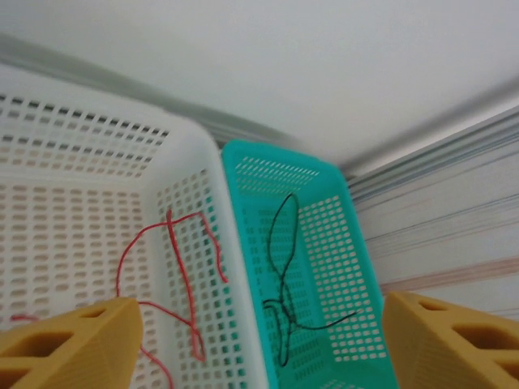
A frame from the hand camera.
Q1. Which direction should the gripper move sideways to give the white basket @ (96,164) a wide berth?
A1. Right

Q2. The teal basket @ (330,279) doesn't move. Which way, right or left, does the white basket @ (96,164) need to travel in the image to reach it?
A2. Right

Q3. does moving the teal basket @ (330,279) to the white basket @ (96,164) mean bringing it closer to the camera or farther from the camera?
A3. Closer

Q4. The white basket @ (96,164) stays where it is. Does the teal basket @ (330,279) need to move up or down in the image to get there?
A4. Up

